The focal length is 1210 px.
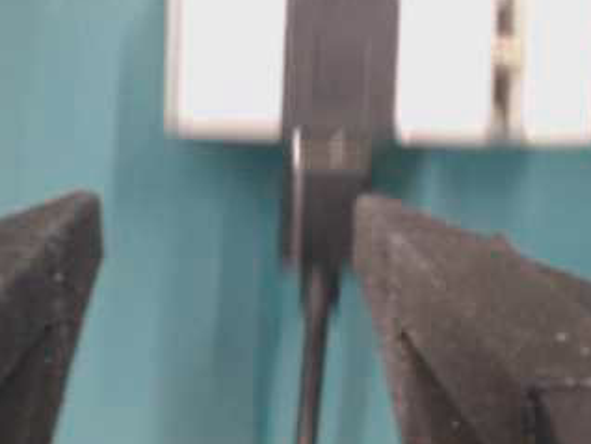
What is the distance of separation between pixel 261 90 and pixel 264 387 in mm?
55

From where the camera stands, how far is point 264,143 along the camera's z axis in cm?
19.5

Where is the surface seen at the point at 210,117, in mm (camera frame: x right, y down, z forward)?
(-12, -14, 166)

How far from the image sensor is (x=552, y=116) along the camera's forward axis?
0.180 m

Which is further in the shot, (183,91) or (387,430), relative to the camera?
(387,430)

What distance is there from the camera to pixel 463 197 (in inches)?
8.06

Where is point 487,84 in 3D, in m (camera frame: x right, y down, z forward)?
(0.028, -0.020, 0.175)

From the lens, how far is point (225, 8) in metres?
0.166

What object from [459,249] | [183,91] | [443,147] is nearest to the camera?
[459,249]

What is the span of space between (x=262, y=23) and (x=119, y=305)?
5.4 cm

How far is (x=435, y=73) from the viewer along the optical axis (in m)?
0.173

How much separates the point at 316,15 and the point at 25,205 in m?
0.055

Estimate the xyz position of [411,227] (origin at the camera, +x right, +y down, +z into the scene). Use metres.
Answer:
(0.013, 0.001, 0.134)

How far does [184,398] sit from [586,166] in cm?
7.9

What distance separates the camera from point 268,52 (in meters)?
0.167

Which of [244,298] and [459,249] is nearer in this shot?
[459,249]

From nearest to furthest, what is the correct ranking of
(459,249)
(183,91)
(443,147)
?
(459,249), (183,91), (443,147)

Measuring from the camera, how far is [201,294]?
19.5 centimetres

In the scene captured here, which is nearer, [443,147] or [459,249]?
[459,249]

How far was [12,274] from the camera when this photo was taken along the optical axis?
110 mm

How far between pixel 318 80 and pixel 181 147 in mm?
32

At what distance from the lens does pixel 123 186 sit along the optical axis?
190 millimetres

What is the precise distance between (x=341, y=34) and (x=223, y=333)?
55 millimetres
